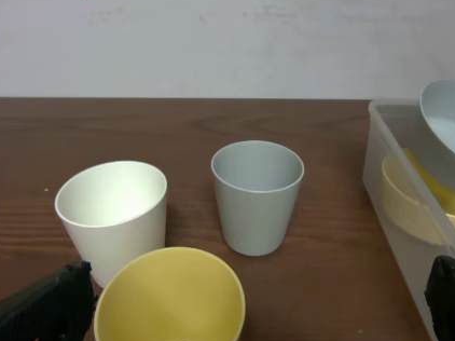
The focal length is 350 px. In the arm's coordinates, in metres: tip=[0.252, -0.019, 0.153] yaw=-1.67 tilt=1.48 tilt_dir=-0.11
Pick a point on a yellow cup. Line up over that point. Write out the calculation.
Yellow cup: pixel (170, 302)
Spot straight below the gripper: below the image
Gap right in the image ≈ -0.044 m
Gap up in the image ≈ 0.079 m
Image right, in the arm's axes = (cos(yaw), sin(yaw)) = (cos(-1.67), sin(-1.67)) = (-0.099, -0.995)
Image up, in the arm's axes = (-sin(yaw), cos(yaw)) = (0.995, -0.099)
Move = gap right × image right + gap up × image up = -0.044 × (-0.099, -0.995) + 0.079 × (0.995, -0.099) = (0.083, 0.036) m
Target = tip + move = (0.252, -0.019) + (0.083, 0.036) = (0.335, 0.017) m
Length of the move = √(0.083² + 0.036²) = 0.090 m
Lined up before the move (within 0.02 m)? 0.090 ≥ 0.02, so no
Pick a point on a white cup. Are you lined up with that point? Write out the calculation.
White cup: pixel (257, 167)
Spot straight below the gripper: below the image
Gap right in the image ≈ 0.011 m
Gap up in the image ≈ 0.209 m
Image right, in the arm's axes = (cos(yaw), sin(yaw)) = (cos(-1.67), sin(-1.67)) = (-0.099, -0.995)
Image up, in the arm's axes = (-sin(yaw), cos(yaw)) = (0.995, -0.099)
Move = gap right × image right + gap up × image up = 0.011 × (-0.099, -0.995) + 0.209 × (0.995, -0.099) = (0.207, -0.032) m
Target = tip + move = (0.252, -0.019) + (0.207, -0.032) = (0.459, -0.051) m
Length of the move = √(0.207² + (-0.032)²) = 0.209 m
Lined up (within 0.02 m)? 0.209 ≥ 0.02, so no
